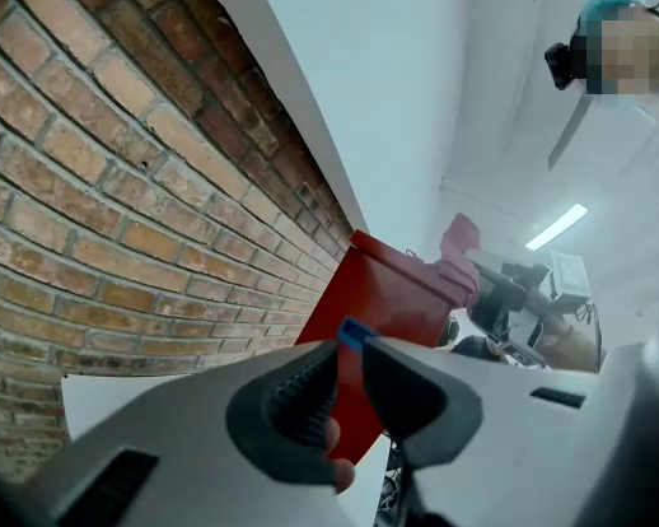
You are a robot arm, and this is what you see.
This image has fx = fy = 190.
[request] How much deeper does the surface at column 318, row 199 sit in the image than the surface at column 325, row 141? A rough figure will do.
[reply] My estimate is 25 cm.
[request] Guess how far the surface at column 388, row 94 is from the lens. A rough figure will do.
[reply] That's 38 cm.
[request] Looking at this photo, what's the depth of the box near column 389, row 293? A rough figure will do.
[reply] The camera is 27 cm from the box near column 389, row 293.
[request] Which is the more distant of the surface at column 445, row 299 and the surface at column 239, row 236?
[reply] The surface at column 239, row 236 is the more distant one.
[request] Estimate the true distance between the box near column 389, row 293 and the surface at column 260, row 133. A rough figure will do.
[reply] Close to 40 cm.
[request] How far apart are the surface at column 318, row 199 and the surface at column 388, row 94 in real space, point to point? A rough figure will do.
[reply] Best guess: 37 cm.
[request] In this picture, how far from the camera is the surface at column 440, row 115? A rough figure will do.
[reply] Looks like 84 cm.
